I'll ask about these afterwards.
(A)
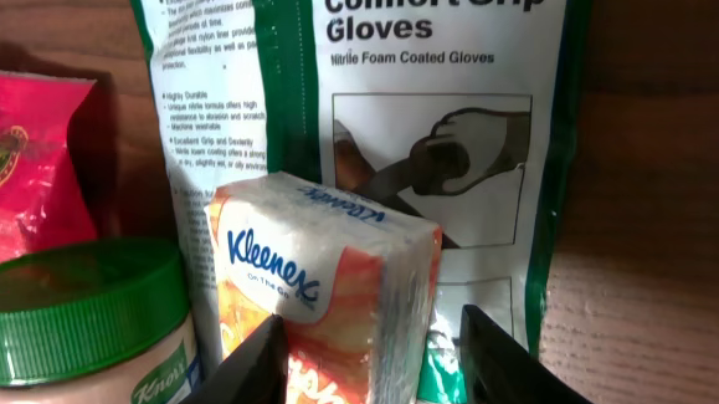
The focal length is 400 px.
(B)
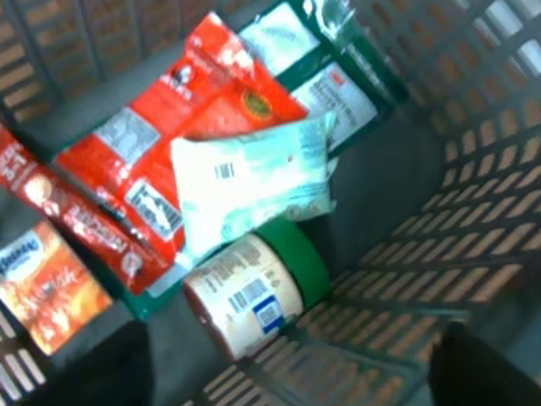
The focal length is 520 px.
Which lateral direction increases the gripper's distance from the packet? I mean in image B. right
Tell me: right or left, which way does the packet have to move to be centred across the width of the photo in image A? right
